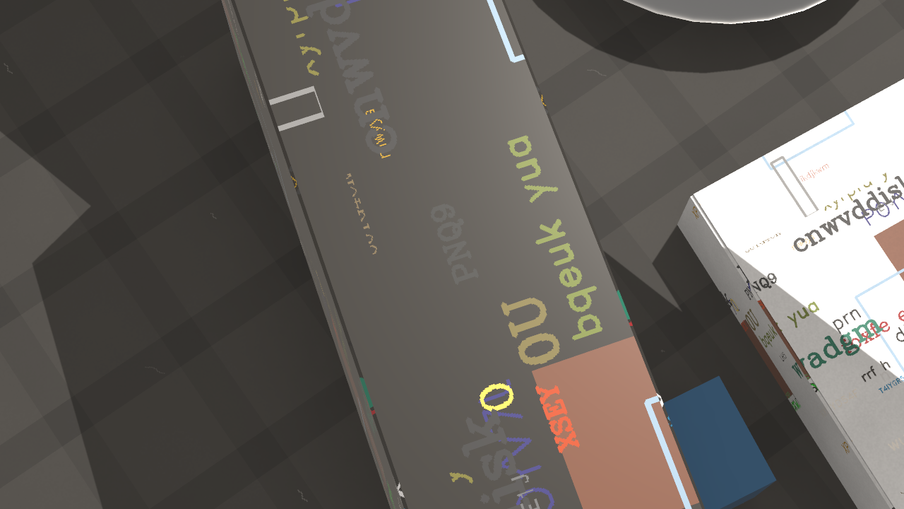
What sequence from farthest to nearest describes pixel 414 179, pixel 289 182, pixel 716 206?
pixel 716 206 > pixel 289 182 > pixel 414 179

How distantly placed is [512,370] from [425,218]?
4.1cm

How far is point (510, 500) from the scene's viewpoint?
1.163ft

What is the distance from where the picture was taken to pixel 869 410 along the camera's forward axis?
48.8cm

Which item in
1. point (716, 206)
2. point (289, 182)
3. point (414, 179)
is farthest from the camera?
point (716, 206)

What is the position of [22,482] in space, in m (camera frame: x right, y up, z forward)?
(-0.135, -0.072, 0.509)

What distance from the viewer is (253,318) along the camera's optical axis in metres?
0.525

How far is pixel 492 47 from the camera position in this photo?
1.265 feet

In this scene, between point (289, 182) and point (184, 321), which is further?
point (184, 321)

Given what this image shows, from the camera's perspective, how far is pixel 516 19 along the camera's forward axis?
0.556 m

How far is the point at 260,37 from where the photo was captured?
38.6cm

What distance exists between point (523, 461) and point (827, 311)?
0.174m

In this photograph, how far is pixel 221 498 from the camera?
1.666 feet

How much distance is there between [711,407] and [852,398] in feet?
0.145

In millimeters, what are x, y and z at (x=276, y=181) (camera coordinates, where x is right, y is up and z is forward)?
(-59, 24, 539)

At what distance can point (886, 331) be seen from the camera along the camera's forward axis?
1.624 ft

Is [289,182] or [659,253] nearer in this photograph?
[289,182]

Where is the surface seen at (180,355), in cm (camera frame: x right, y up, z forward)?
(-8.8, -3.3, 52.1)

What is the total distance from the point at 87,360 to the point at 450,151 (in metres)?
0.193

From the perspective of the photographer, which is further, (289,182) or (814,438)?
(814,438)

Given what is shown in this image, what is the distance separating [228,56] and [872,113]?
0.706ft

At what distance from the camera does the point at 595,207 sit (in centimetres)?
53.7

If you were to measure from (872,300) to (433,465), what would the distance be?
0.197 m
